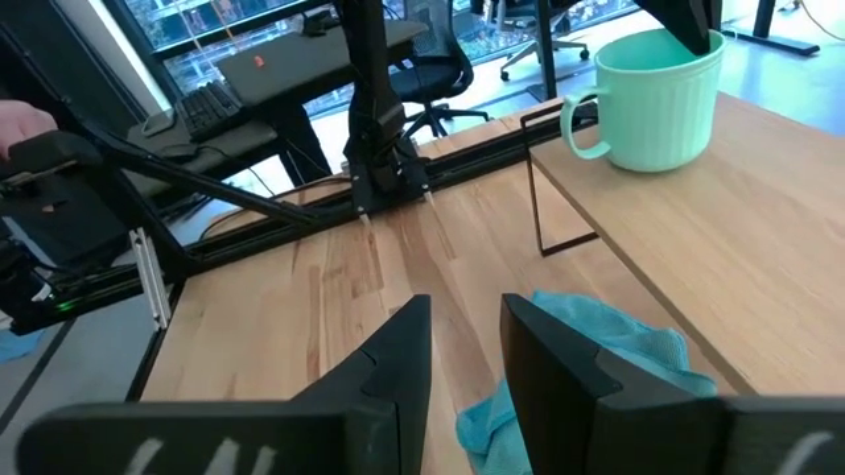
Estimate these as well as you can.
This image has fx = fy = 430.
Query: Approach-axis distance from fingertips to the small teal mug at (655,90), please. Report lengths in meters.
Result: 0.218 m
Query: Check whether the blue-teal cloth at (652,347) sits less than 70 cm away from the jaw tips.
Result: yes
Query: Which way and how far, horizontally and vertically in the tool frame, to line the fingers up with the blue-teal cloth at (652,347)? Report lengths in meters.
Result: right: 0.181 m, then down: 0.160 m
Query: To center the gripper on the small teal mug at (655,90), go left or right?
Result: right
